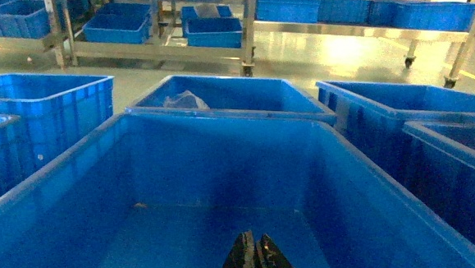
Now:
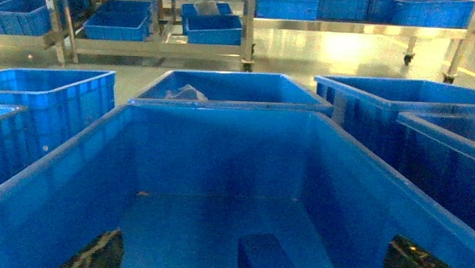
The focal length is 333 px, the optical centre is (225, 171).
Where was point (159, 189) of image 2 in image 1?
[157, 200]
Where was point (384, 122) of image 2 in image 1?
[389, 131]
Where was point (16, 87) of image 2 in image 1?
[12, 93]
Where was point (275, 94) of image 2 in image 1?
[276, 102]
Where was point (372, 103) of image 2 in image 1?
[376, 112]
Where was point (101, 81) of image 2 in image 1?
[98, 87]
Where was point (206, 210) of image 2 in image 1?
[205, 223]
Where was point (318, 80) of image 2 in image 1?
[320, 86]
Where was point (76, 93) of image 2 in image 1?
[73, 100]
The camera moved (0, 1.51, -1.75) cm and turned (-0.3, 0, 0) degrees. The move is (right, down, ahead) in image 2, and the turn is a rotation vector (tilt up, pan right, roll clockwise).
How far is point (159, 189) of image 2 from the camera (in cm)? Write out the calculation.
In image 1: (157, 200)
Lens distortion: small
Corrected for the turn = (157, 200) rotated by (0.3, 0, 0) degrees = (157, 198)
Shift in y = 198 - 189 = 9 px, too small to triangulate
Depth ≈ 57.1 cm
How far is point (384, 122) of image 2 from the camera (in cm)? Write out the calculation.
In image 1: (389, 131)
Lens distortion: small
Corrected for the turn = (389, 131) rotated by (0.3, 0, 0) degrees = (389, 129)
Shift in y = 129 - 122 = 7 px, too small to triangulate
Depth ≈ 57.3 cm
